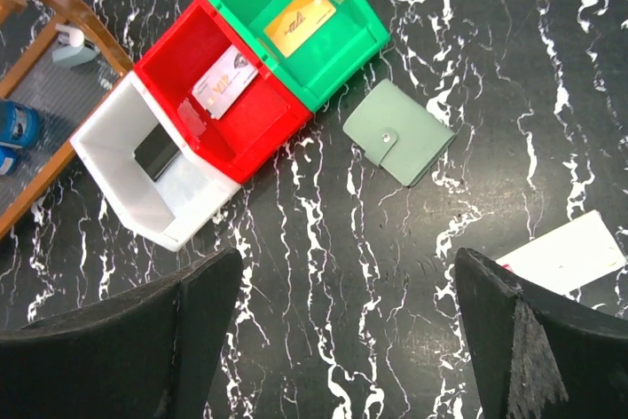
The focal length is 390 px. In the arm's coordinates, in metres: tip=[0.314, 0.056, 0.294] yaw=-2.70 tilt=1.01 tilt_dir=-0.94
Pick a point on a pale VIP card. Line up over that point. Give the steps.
Pale VIP card: pixel (575, 255)
Where the gripper would land: (430, 252)
Error right in the image ≈ 0.137 m
Error up in the image ≈ -0.004 m
Image right, in the arm's axes = (cos(yaw), sin(yaw)) = (cos(-2.70), sin(-2.70)) = (-0.904, -0.427)
Image up, in the arm's axes = (-sin(yaw), cos(yaw)) = (0.427, -0.904)
Move = error right · image right + error up · image up = 0.137 · (-0.904, -0.427) + (-0.004) · (0.427, -0.904) = (-0.126, -0.055) m
Goal = tip + move = (0.314, 0.056) + (-0.126, -0.055) = (0.188, 0.001) m
Length of the move = √((-0.126)² + (-0.055)²) = 0.137 m
Already lined up (within 0.02 m)? 0.137 ≥ 0.02, so no
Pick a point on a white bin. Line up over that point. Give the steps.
White bin: pixel (164, 209)
Where the gripper would land: (430, 252)
Error right in the image ≈ -0.339 m
Error up in the image ≈ 0.057 m
Image right, in the arm's axes = (cos(yaw), sin(yaw)) = (cos(-2.70), sin(-2.70)) = (-0.904, -0.427)
Image up, in the arm's axes = (-sin(yaw), cos(yaw)) = (0.427, -0.904)
Move = error right · image right + error up · image up = -0.339 · (-0.904, -0.427) + 0.057 · (0.427, -0.904) = (0.331, 0.093) m
Goal = tip + move = (0.314, 0.056) + (0.331, 0.093) = (0.645, 0.149) m
Length of the move = √(0.331² + 0.093²) = 0.344 m
Already lined up (within 0.02 m)? 0.344 ≥ 0.02, so no
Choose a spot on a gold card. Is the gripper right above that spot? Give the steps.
Gold card: pixel (302, 23)
Where the gripper would land: (430, 252)
Error right in the image ≈ -0.149 m
Error up in the image ≈ 0.286 m
Image right, in the arm's axes = (cos(yaw), sin(yaw)) = (cos(-2.70), sin(-2.70)) = (-0.904, -0.427)
Image up, in the arm's axes = (-sin(yaw), cos(yaw)) = (0.427, -0.904)
Move = error right · image right + error up · image up = -0.149 · (-0.904, -0.427) + 0.286 · (0.427, -0.904) = (0.257, -0.195) m
Goal = tip + move = (0.314, 0.056) + (0.257, -0.195) = (0.571, -0.139) m
Length of the move = √(0.257² + (-0.195)²) = 0.323 m
Lined up (within 0.02 m)? 0.323 ≥ 0.02, so no
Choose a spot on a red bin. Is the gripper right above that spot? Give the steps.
Red bin: pixel (216, 144)
Where the gripper would land: (430, 252)
Error right in the image ≈ -0.244 m
Error up in the image ≈ 0.130 m
Image right, in the arm's axes = (cos(yaw), sin(yaw)) = (cos(-2.70), sin(-2.70)) = (-0.904, -0.427)
Image up, in the arm's axes = (-sin(yaw), cos(yaw)) = (0.427, -0.904)
Move = error right · image right + error up · image up = -0.244 · (-0.904, -0.427) + 0.130 · (0.427, -0.904) = (0.276, -0.013) m
Goal = tip + move = (0.314, 0.056) + (0.276, -0.013) = (0.590, 0.043) m
Length of the move = √(0.276² + (-0.013)²) = 0.276 m
Lined up (within 0.02 m)? 0.276 ≥ 0.02, so no
